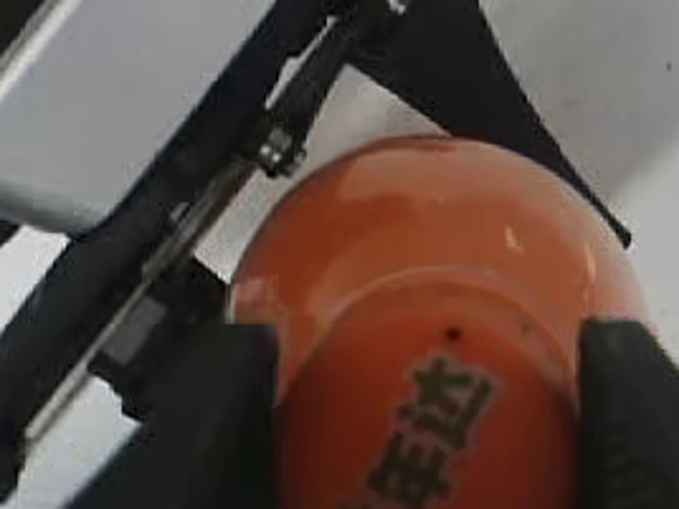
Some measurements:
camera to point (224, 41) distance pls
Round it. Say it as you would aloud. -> fifteen centimetres
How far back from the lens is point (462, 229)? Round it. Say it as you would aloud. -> fifteen centimetres
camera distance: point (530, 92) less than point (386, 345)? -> no
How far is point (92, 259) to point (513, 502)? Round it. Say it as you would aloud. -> thirteen centimetres
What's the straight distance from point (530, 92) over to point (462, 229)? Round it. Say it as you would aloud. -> twenty-one centimetres
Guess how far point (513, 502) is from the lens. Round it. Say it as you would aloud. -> eleven centimetres
